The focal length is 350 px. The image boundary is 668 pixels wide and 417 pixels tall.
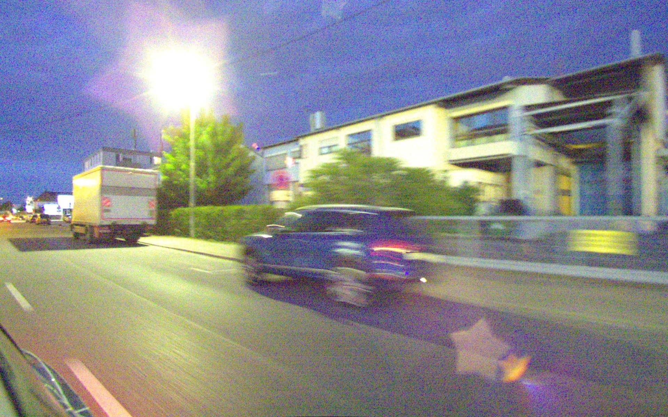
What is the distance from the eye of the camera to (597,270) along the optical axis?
7398 mm

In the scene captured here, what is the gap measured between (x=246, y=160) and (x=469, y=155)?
15580 millimetres

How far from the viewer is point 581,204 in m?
27.7

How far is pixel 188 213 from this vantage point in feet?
70.8

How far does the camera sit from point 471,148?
2153 cm

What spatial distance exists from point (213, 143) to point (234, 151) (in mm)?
1482

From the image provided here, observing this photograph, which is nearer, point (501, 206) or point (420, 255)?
point (420, 255)

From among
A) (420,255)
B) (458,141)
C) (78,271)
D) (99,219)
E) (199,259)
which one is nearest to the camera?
(420,255)

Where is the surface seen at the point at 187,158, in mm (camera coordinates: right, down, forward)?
(-9671, -3263, 23788)

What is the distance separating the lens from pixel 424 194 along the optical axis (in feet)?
37.2

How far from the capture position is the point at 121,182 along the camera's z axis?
1730cm

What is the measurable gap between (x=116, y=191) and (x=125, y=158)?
194ft

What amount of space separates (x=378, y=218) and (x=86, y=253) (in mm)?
12542

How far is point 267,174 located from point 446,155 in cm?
2170

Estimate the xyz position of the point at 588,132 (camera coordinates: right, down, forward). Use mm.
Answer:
(20499, -5751, 27358)

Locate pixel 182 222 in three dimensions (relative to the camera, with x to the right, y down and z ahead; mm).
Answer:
(-9464, 983, 22378)

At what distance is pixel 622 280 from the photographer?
7568 mm

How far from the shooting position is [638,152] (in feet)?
81.7

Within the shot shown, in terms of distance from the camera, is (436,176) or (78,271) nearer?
(78,271)

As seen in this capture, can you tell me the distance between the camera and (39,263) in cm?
995

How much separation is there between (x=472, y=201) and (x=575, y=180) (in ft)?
46.9

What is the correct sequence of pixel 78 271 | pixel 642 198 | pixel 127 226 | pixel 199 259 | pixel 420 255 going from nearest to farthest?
pixel 420 255
pixel 78 271
pixel 199 259
pixel 127 226
pixel 642 198

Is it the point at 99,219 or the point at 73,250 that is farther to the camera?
the point at 99,219
